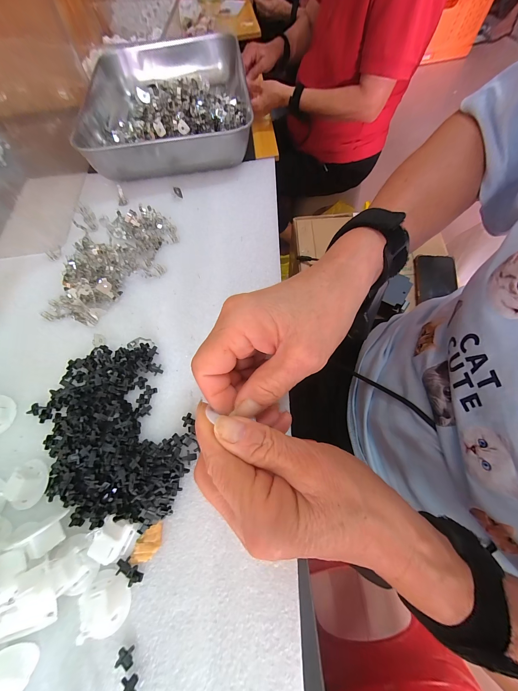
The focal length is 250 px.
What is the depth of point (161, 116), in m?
0.30
